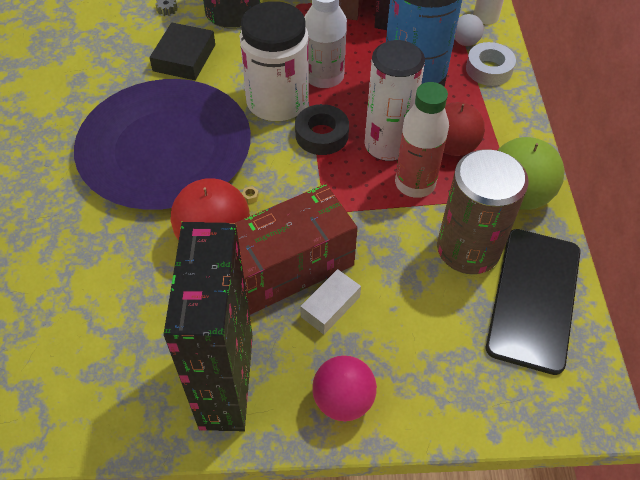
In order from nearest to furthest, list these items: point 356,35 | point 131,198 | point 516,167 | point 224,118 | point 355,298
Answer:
1. point 516,167
2. point 355,298
3. point 131,198
4. point 224,118
5. point 356,35

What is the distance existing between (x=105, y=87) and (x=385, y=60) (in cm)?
36.7

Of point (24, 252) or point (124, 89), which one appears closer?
point (24, 252)

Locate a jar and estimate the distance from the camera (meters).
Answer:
(275, 60), 0.762 meters

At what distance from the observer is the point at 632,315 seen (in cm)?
124.5

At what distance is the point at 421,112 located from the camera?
693mm

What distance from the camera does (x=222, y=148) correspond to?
31.90 inches

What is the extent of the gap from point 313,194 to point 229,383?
0.22m

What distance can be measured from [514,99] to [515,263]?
245mm

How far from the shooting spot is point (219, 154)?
80.6cm

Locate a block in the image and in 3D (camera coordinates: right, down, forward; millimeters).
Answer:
(330, 301), at (10, 59, 684)

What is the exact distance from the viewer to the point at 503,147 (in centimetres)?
74.7

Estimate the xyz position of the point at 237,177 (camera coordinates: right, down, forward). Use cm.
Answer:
(-9.2, -6.9, 79.7)

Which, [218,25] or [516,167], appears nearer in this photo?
[516,167]

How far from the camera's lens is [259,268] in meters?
0.65

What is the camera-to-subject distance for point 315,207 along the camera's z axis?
688 mm

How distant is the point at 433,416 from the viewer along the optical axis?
0.64 m

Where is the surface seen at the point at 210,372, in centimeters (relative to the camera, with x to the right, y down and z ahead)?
(-8.1, 9.8, 53.0)

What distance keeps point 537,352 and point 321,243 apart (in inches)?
8.90
